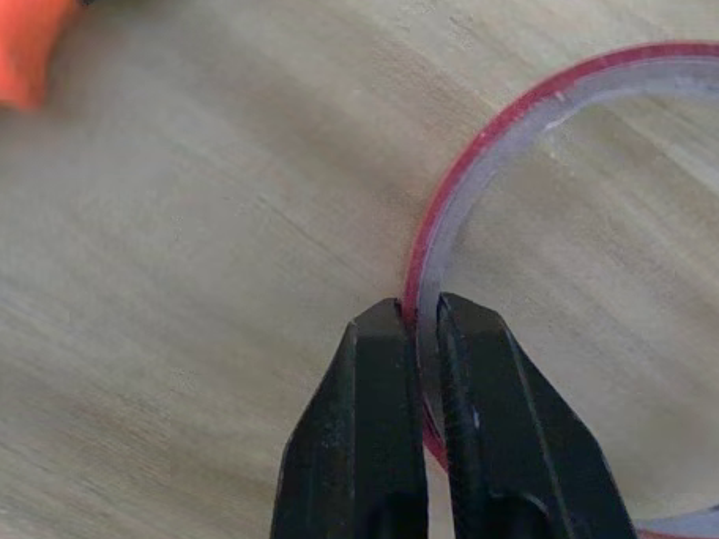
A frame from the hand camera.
> Which is farther from the spot the photo was taken from, the surface at x=628, y=115 or the surface at x=333, y=372?
A: the surface at x=628, y=115
B: the surface at x=333, y=372
A
> Which is farther from the spot the photo was taken from, the surface at x=245, y=464 or the surface at x=445, y=371?
A: the surface at x=445, y=371
B: the surface at x=245, y=464
B
> How far away does the thin red tape at x=628, y=57 sit from the point where this was shot?
A: 20 cm
B: 40 cm
C: 10 cm
D: 5 cm
C
> What depth would a depth sensor at the camera report for the surface at x=295, y=330?
A: 22 cm
B: 11 cm
B
> Looking at this photo, what's the depth of the surface at x=262, y=205?
A: 15 cm
B: 10 cm
B
> How far do you reckon the thin red tape at x=628, y=57 is from the surface at x=262, y=205?
A: 7 cm
B: 4 cm
A
